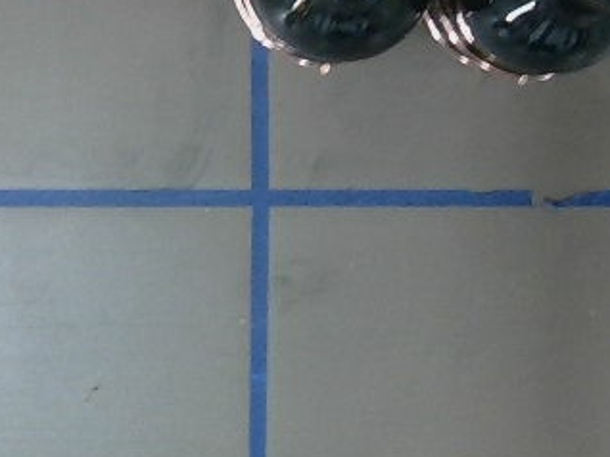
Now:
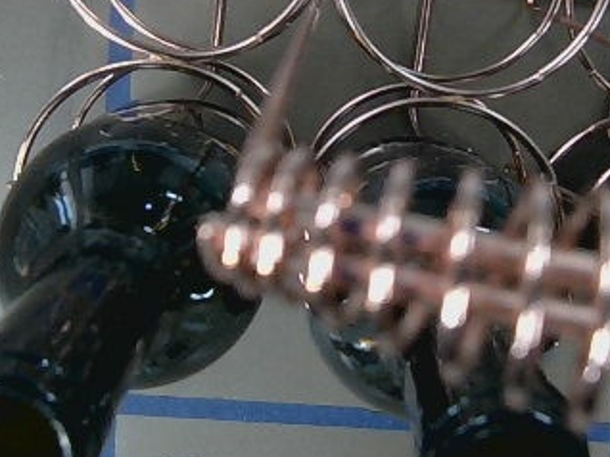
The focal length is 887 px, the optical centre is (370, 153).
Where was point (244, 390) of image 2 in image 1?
[372, 179]
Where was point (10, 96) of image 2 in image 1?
out of view
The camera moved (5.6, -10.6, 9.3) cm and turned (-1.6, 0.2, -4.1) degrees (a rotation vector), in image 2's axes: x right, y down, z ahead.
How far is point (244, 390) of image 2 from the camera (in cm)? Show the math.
Same point in image 1: (372, 179)
Lens distortion: small
Without the rotation = (372, 179) rotated by (1.6, -0.2, 4.1) degrees = (368, 154)
Disparity in y = 154 - 390 = -236 px
Pixels from centre = 154 - 153 = 1 px
Depth = (focal length * move down - pixels from centre * move ahead) / disparity = (887 * (-10.6) - 1 * 9.3) / (-236) = (-9402.2 - 9.3) / (-236) = -9411.5 / (-236) = 39.9 cm
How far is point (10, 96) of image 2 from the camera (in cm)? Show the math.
Same point in image 1: out of view, so can't triangulate
Depth: about 37.8 cm
